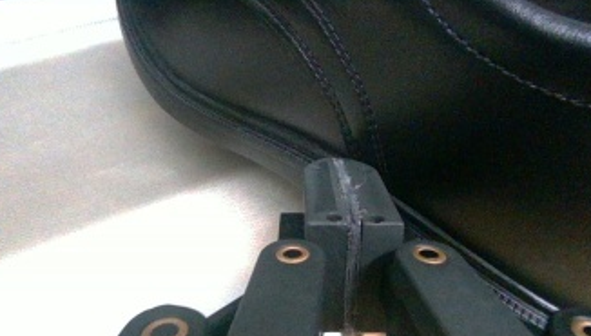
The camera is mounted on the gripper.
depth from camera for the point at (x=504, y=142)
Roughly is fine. 78 millimetres
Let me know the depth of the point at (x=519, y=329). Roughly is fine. 52 millimetres
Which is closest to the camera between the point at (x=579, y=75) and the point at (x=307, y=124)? the point at (x=579, y=75)
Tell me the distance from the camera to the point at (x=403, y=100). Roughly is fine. 85 millimetres
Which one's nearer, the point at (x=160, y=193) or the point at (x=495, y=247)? the point at (x=495, y=247)
